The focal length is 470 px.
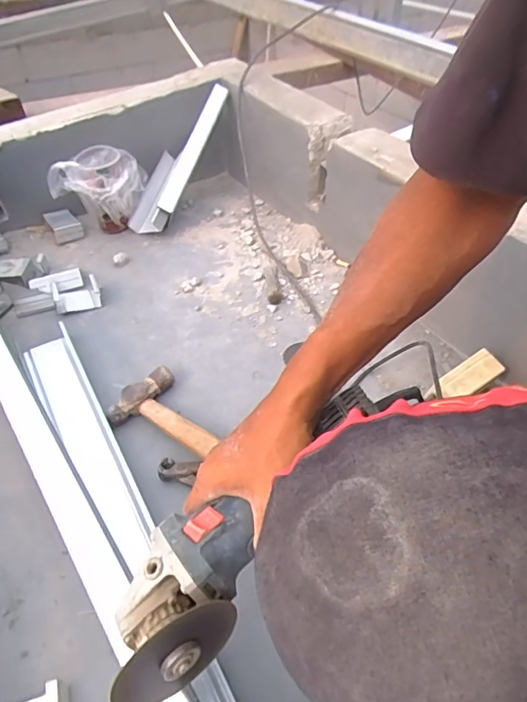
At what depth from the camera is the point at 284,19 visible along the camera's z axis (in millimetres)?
1564

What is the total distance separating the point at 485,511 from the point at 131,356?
0.686 metres

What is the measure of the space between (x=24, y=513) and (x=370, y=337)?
476 millimetres

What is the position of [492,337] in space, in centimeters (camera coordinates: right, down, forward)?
(33.0, -1.9, 68.5)

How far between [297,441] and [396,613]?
221mm

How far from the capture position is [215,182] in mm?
1180

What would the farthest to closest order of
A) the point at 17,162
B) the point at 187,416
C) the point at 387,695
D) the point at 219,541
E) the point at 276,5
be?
the point at 276,5 > the point at 17,162 > the point at 187,416 > the point at 219,541 > the point at 387,695

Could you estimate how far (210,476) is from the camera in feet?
1.239

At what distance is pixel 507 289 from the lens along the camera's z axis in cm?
64.5

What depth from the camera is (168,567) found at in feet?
1.144

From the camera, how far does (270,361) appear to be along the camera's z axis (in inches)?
29.82

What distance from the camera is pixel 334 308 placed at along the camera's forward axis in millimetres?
379

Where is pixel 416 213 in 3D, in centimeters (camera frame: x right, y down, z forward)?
(11.8, -10.6, 36.4)

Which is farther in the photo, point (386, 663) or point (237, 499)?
point (237, 499)

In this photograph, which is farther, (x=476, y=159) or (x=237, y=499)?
(x=237, y=499)

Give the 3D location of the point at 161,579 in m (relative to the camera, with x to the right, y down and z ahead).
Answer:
(-0.075, 0.167, 0.347)

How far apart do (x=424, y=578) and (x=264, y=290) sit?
762 mm

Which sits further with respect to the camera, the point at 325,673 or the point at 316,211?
the point at 316,211

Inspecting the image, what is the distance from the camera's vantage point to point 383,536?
150mm

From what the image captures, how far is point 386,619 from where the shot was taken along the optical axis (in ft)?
0.453

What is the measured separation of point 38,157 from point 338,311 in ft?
2.760

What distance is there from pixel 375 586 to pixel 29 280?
0.882 meters

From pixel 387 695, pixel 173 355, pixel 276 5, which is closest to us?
pixel 387 695
